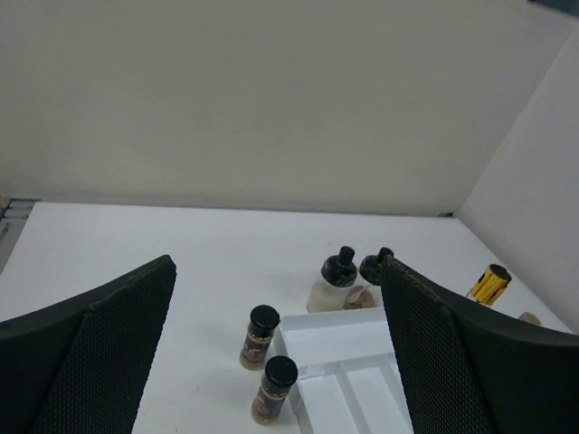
Looking through the camera, the spot at pixel (395, 185) is about 97.9 centimetres away.
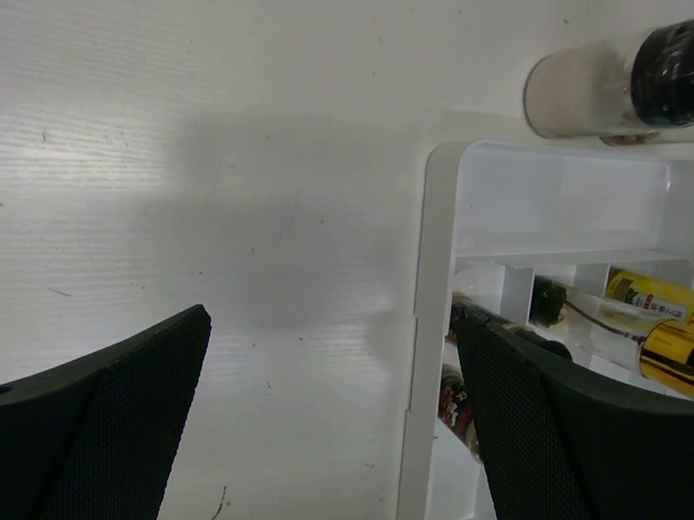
Looking through the camera, the spot at pixel (656, 66) is about 23.7 centimetres away.
